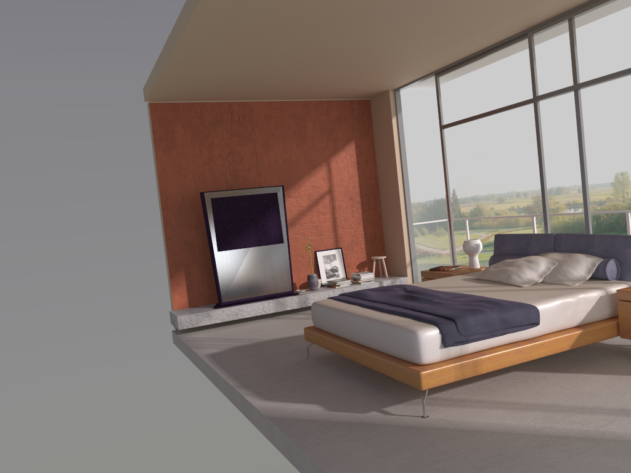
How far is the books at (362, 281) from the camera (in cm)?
839.2
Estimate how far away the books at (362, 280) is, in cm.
836.7
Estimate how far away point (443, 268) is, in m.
6.617
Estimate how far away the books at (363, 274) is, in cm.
838.7
